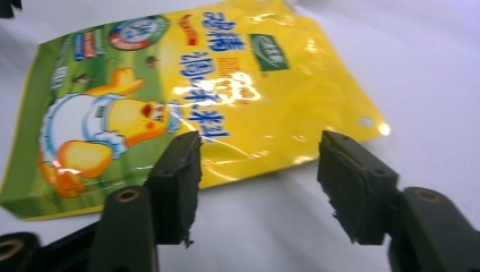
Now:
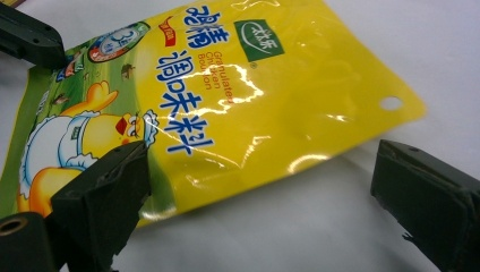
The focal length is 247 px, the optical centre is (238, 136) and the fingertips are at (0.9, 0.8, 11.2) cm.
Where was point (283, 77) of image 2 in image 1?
[287, 89]
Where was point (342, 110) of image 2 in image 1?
[331, 122]
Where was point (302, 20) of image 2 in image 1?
[304, 43]
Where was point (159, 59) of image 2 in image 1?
[181, 56]
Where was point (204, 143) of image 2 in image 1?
[221, 134]
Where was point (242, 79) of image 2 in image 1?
[255, 85]
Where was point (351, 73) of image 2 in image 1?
[339, 93]
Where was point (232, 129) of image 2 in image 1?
[245, 126]
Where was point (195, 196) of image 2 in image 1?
[213, 176]
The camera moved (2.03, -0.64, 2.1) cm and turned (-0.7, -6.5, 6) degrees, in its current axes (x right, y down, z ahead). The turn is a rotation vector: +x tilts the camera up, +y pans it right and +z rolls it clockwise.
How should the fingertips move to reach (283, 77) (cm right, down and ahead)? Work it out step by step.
Match in image 1: (287, 89)
Lens distortion: small
Corrected for the turn = (287, 89) rotated by (0.7, 6.5, -6) degrees = (311, 78)
Shift in x = 311 − 283 = 28 px
Pixels from centre = 311 − 238 = 73 px
Depth = (focal length × move right − pixels from centre × move ahead) / shift = (247 × 2.03 − 73 × 2.1) / 28 = (501.41 − 153.3) / 28 = 348.11 / 28 = 12.4 cm
Right of the camera = (x − centre x) × depth / focal length = (283 − 238) × 12.4 / 247 = 2.3 cm
Down from the camera = (y − centre y) × depth / focal length = (77 − 136) × 12.4 / 247 = -3.0 cm
From the fingertips = (right, down, depth) − fingertips = (2.3, -3.0, 12.4) − (0.9, 0.8, 11.2) = (1.4, -3.8, 1.2) cm
Is that point where the fingertips would close? no
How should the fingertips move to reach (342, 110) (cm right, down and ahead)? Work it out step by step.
Match in image 1: (331, 122)
Lens distortion: small
Corrected for the turn = (331, 122) rotated by (0.7, 6.5, -6) degrees = (362, 107)
Shift in x = 362 − 342 = 20 px
Pixels from centre = 362 − 238 = 124 px
Depth = (focal length × move right − pixels from centre × move ahead) / shift = (247 × 2.03 − 124 × 2.1) / 20 = (501.41 − 260.4) / 20 = 241.01 / 20 = 12.1 cm
Right of the camera = (x − centre x) × depth / focal length = (342 − 238) × 12.1 / 247 = 5.1 cm
Down from the camera = (y − centre y) × depth / focal length = (110 − 136) × 12.1 / 247 = -1.3 cm
From the fingertips = (right, down, depth) − fingertips = (5.1, -1.3, 12.1) − (0.9, 0.8, 11.2) = (4.2, -2.1, 0.9) cm
Is that point where the fingertips would close? maybe
